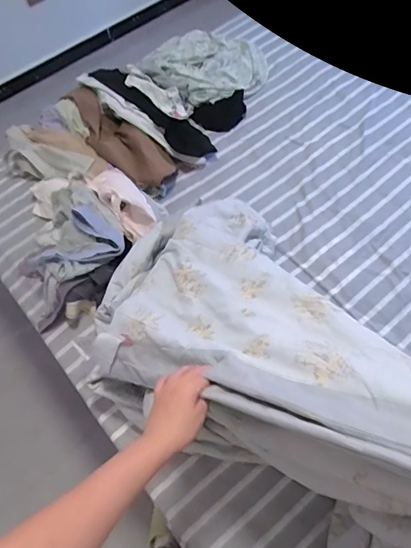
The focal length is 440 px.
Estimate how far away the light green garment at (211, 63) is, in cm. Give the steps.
Edges: (142, 72), (261, 51)
Real size ≈ 35.5 cm
Apparent size = √((261 − 142)² + (72 − 51)²) = 121 px
Distance from the camera = focal length × real size ÷ apparent size = 440 × 35.5 ÷ 121 = 129.1 cm
